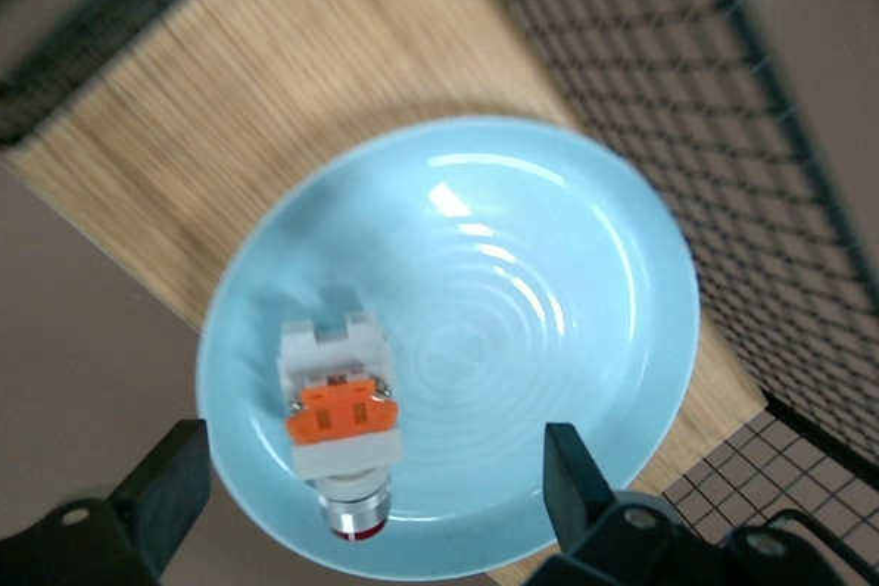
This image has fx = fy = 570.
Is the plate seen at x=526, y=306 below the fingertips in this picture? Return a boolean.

False.

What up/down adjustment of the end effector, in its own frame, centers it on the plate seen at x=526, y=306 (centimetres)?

3.2 centimetres up.

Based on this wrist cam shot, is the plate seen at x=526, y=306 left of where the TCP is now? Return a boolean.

False

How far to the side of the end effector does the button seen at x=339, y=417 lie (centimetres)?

1.2 centimetres left.

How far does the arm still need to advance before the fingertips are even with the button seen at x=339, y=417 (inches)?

0.4 inches.

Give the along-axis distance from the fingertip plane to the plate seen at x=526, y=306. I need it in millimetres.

56 millimetres.

